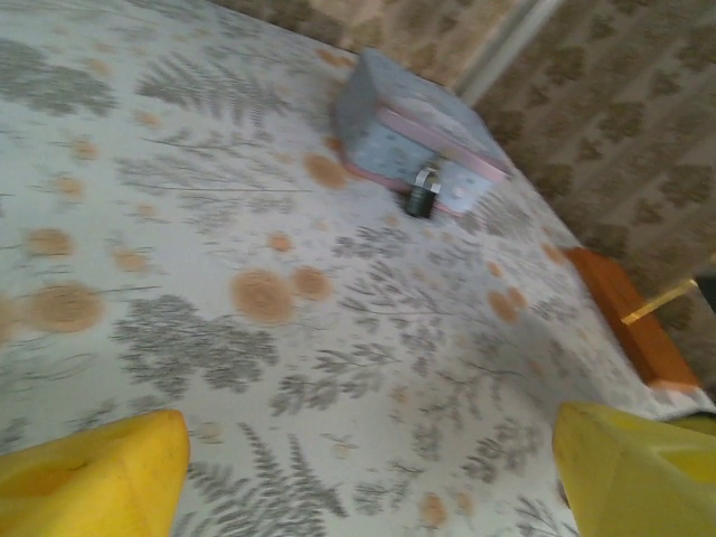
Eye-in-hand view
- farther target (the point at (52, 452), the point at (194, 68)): the point at (194, 68)
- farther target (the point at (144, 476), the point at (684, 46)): the point at (684, 46)
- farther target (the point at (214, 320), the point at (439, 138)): the point at (439, 138)
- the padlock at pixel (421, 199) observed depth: 43.9 centimeters
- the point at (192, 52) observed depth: 41.0 centimeters
